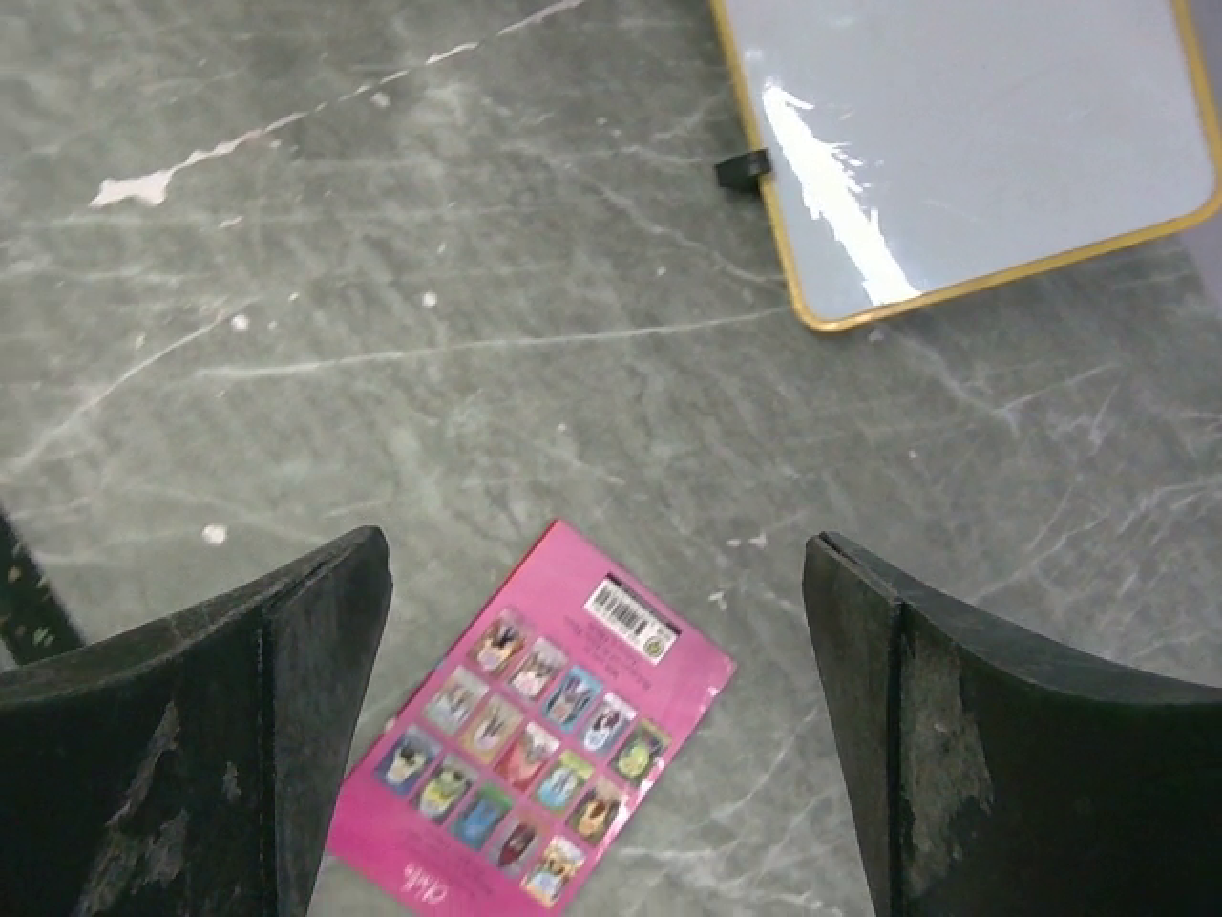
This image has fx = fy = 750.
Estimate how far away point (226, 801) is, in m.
0.084
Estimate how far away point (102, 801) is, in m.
0.063
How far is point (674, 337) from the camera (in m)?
0.431
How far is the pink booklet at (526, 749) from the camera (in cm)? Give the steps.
Actual size ≈ 12.9 cm
Edge pixels: (432, 674), (623, 827)
Size in the image = √((623 - 432)² + (827 - 674)²) = 245 px
Distance from the camera = focal length × actual size / size in the image = 750 × 12.9 / 245 = 39.5 cm
